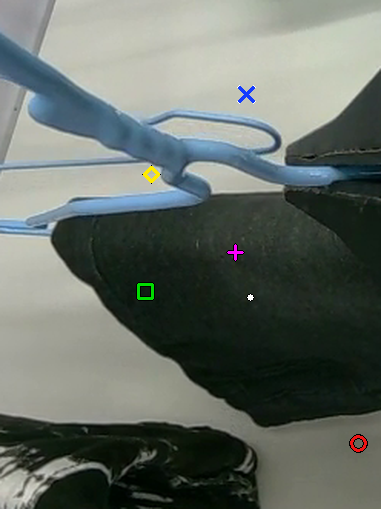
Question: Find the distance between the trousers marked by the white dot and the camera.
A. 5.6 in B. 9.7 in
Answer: B.

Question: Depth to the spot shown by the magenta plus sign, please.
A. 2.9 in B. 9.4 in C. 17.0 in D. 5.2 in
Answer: B.

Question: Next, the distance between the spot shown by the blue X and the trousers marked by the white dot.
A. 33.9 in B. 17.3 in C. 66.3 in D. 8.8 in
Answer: B.

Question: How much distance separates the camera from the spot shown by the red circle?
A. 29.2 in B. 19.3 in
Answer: B.

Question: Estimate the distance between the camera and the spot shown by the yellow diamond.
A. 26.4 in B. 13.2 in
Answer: A.

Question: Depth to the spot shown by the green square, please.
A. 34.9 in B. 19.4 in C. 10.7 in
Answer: C.

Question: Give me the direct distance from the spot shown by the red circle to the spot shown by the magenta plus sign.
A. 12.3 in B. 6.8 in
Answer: A.

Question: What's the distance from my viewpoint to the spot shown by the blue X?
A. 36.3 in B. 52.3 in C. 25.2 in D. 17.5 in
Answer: C.

